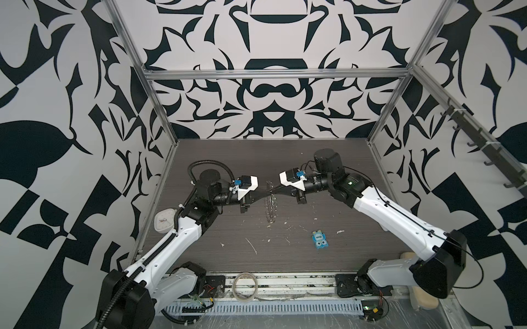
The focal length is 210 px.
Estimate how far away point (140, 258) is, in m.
0.444
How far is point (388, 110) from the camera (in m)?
1.091
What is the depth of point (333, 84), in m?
1.010
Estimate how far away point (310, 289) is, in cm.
74.8
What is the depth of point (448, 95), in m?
0.753
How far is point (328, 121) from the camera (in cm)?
119.3
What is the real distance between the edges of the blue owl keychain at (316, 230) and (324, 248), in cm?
7.5
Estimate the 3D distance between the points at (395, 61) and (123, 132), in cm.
120.0
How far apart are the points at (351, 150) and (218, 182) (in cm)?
91.4
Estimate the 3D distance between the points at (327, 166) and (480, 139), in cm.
47.0
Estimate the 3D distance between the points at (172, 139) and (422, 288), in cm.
125.3
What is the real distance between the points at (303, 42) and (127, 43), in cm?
70.7
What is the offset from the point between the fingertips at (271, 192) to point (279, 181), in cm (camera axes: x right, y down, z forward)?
1.8, -4.3, -9.4
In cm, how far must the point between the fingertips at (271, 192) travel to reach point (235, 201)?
11.5
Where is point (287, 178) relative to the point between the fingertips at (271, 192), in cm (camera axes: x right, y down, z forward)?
4.0, -5.2, -10.6
